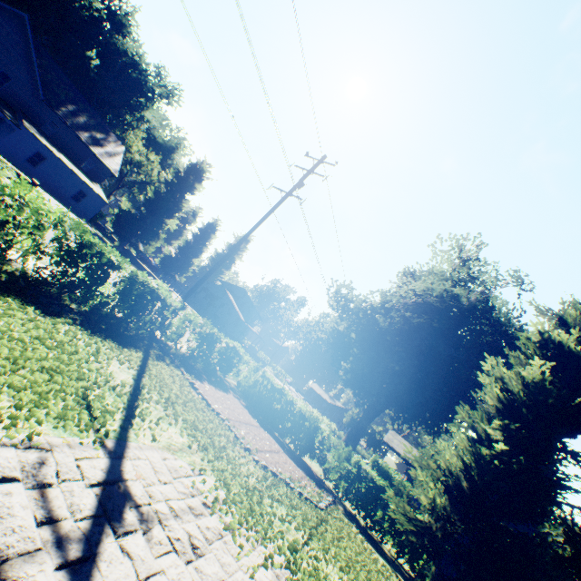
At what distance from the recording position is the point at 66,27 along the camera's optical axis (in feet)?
132

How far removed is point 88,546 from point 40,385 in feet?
7.77

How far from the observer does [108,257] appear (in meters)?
7.82

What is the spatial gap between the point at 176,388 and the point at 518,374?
1161 centimetres

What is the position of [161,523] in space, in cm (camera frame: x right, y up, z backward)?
(-167, -300, -374)

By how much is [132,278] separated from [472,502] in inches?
486

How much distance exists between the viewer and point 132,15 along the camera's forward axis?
44500 mm

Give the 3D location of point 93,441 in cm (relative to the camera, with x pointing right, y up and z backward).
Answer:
(-276, -211, -406)

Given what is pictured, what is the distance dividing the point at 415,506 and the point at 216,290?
49352 millimetres

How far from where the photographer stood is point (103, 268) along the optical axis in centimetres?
810

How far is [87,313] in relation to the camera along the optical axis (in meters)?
8.19

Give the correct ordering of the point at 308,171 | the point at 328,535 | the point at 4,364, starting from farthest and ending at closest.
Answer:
the point at 308,171 → the point at 328,535 → the point at 4,364

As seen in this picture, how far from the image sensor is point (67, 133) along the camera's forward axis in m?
33.9

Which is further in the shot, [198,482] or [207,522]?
[198,482]

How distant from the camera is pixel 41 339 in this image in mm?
5242

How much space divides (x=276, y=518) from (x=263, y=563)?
6.23ft

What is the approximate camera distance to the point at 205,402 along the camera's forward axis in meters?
9.48

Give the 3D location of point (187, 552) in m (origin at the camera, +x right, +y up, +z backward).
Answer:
(-1.30, -3.31, -3.67)

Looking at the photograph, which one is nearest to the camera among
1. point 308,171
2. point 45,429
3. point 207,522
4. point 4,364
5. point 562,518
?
point 45,429

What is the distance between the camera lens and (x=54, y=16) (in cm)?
3947

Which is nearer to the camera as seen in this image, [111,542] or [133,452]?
[111,542]

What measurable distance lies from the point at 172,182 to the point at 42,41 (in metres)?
27.7
